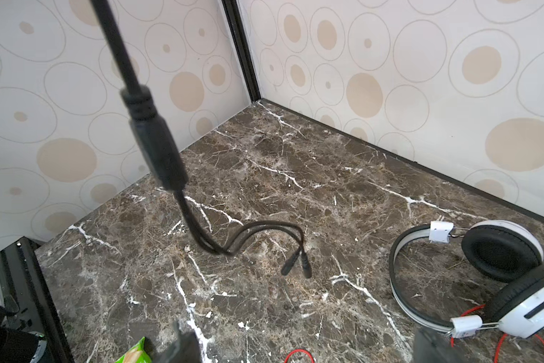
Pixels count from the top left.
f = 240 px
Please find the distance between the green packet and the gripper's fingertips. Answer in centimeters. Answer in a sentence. Right now, the green packet is 40.8 cm from the gripper tips.
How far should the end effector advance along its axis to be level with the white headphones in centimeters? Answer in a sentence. Along where the gripper points, the separation between its tips and the white headphones is 22.5 cm.
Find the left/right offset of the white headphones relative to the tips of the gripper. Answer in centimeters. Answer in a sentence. The sideways correction needed to align the end effector with the white headphones is 29.2 cm right.
